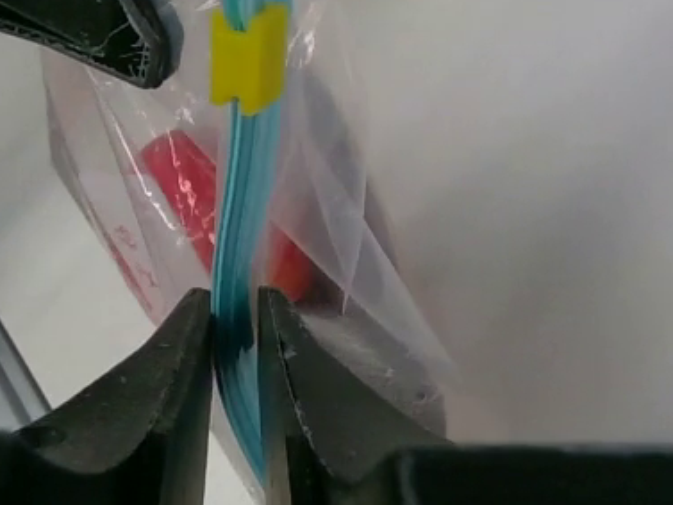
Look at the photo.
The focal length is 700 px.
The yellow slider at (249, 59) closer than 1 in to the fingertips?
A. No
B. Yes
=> A
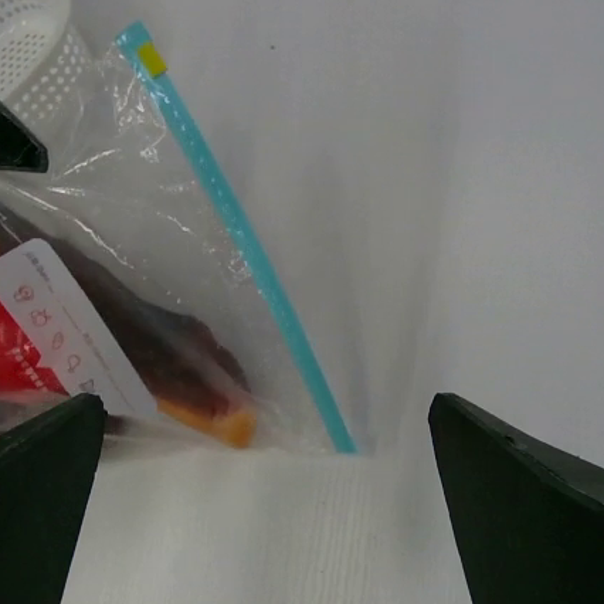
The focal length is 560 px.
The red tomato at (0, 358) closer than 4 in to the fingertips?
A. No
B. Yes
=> A
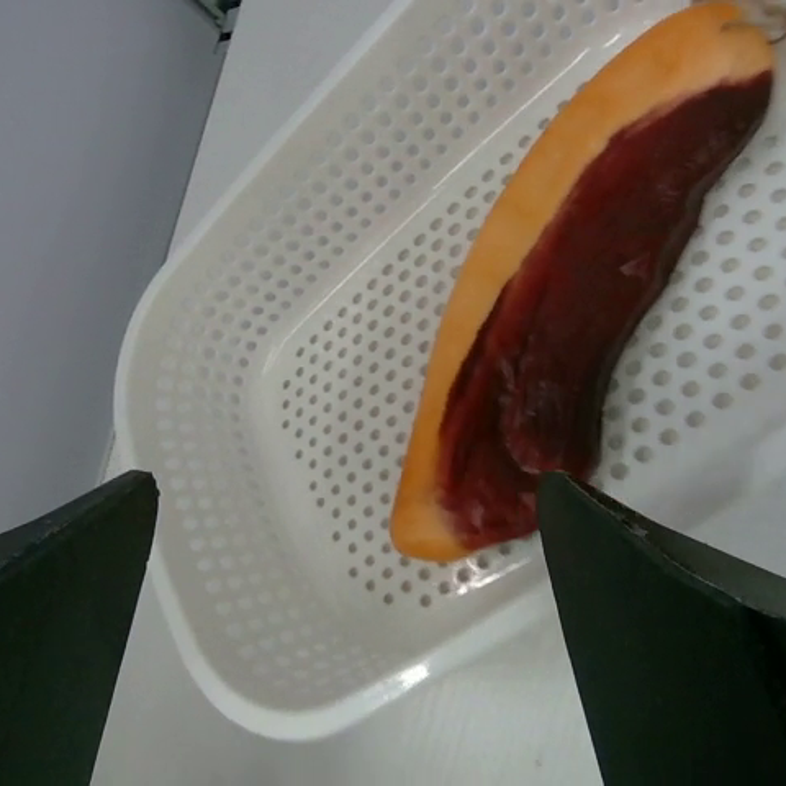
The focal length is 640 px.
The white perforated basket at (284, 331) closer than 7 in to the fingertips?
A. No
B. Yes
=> A
